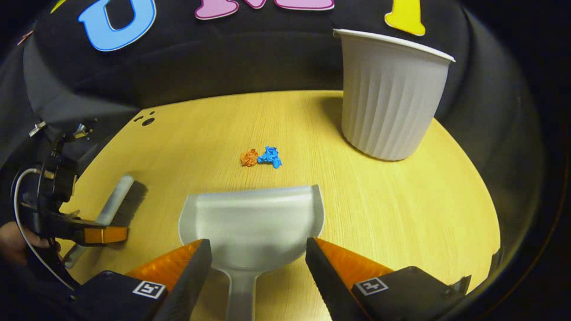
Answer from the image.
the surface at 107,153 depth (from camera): 417 millimeters
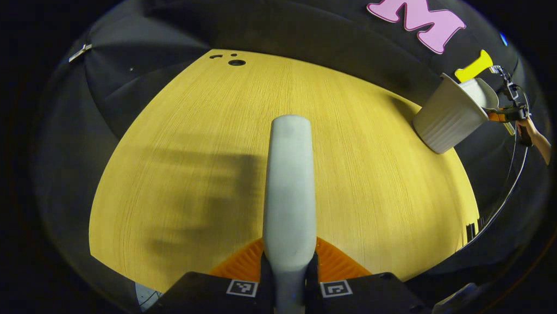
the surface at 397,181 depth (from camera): 323 millimeters
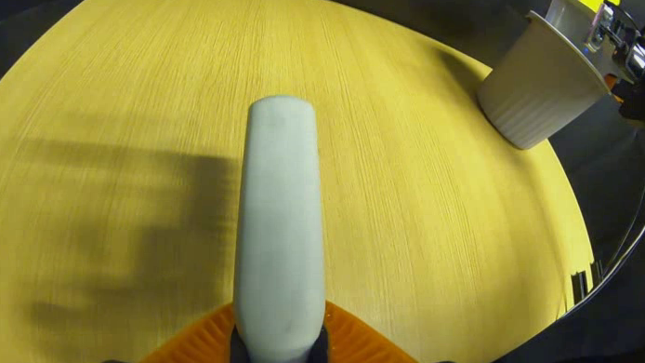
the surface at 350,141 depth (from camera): 349 millimeters
